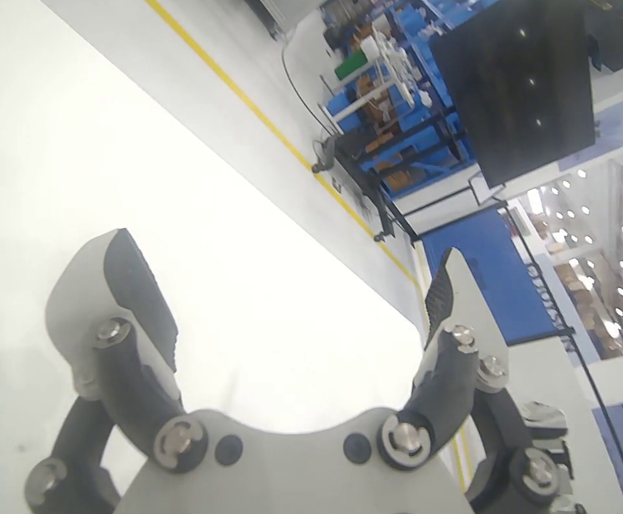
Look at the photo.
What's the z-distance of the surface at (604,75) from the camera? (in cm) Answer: 252.5 cm
